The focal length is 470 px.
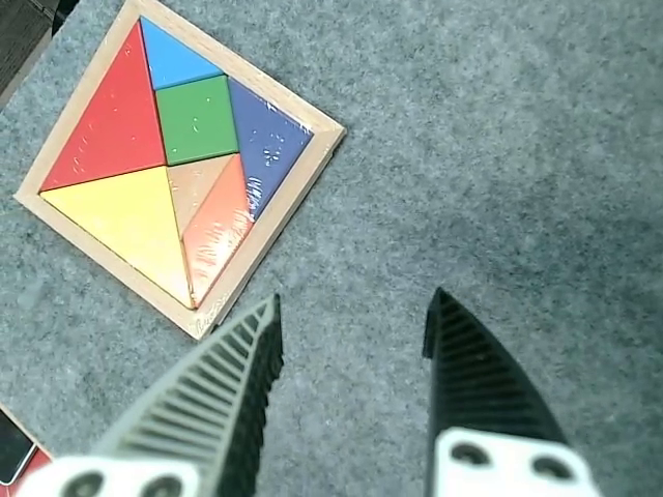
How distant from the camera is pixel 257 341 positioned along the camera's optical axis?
10.9 cm

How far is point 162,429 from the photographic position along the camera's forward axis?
0.084 meters

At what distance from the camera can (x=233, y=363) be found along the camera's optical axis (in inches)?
3.96

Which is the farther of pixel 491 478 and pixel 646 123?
pixel 646 123

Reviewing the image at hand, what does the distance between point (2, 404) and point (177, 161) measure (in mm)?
159

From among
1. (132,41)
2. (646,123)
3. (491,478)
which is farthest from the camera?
(132,41)

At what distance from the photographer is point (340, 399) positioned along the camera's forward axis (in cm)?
21.6

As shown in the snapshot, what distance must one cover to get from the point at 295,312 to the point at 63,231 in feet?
0.388

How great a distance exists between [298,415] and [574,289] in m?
0.135

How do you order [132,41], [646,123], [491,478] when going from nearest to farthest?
1. [491,478]
2. [646,123]
3. [132,41]

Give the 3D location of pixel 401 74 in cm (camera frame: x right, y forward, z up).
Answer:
(3.1, 20.5, 7.7)

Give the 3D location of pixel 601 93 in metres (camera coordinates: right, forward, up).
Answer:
(0.112, 0.194, 0.065)

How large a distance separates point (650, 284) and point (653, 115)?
2.74 inches

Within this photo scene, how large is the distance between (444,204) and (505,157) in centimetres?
3.2

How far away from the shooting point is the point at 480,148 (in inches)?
7.95

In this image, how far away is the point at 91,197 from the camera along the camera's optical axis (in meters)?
0.221

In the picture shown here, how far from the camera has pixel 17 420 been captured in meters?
0.241

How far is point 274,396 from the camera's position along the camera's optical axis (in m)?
0.221

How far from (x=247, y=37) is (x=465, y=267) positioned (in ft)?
0.470

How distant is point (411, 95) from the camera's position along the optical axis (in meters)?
0.205

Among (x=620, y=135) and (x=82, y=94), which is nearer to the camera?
(x=620, y=135)

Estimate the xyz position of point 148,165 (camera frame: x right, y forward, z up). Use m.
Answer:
(-0.084, 0.216, 0.040)

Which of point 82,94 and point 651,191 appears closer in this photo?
point 651,191
